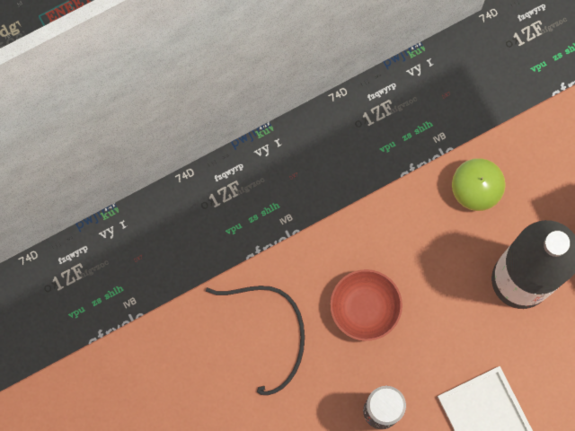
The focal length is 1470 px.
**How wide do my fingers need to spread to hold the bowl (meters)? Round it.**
around 0.1 m

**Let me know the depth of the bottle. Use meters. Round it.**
around 1.9 m

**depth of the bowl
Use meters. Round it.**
around 2.2 m

